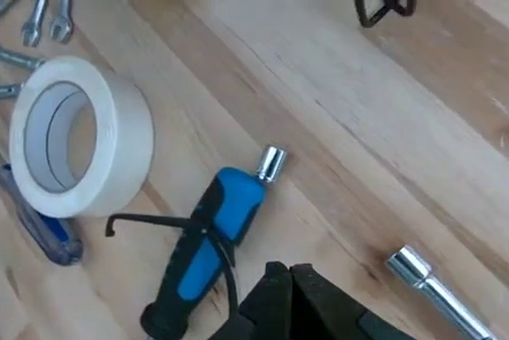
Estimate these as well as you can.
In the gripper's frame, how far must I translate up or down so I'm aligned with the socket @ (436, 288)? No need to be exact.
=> You'd move 2 inches down.
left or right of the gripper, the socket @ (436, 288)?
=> Confirmed: right.
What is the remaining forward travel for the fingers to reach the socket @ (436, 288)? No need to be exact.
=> 3 inches more.
